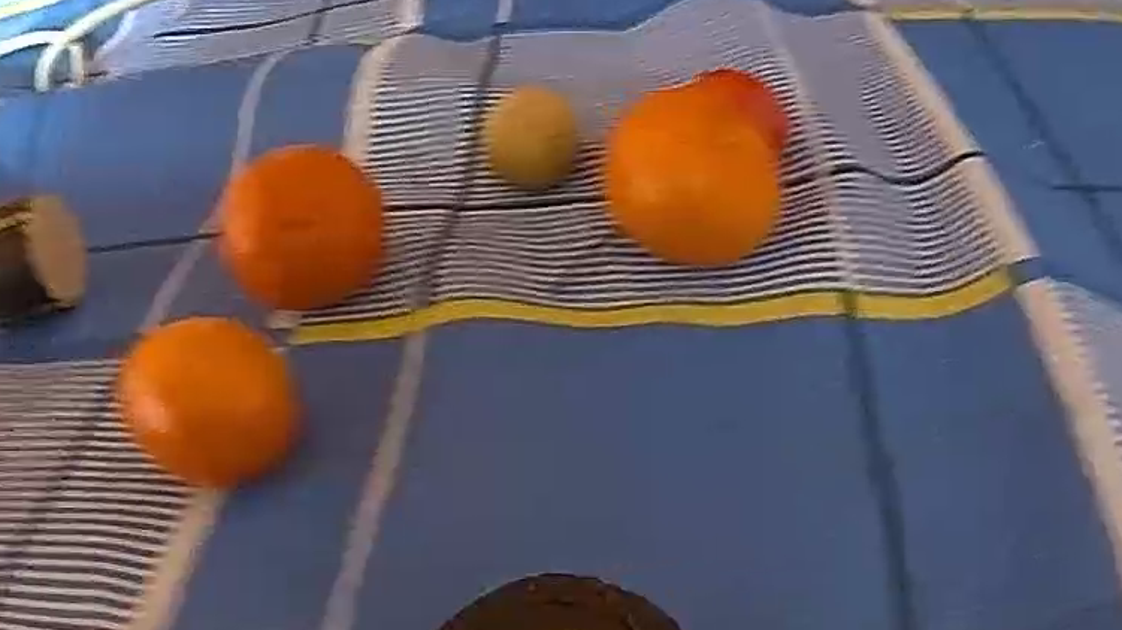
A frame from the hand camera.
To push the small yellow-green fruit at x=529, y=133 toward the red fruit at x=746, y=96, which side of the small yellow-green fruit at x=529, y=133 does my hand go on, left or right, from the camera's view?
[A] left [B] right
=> [A]
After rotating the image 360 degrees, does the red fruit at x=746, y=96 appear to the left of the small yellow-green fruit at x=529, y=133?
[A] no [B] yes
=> [A]
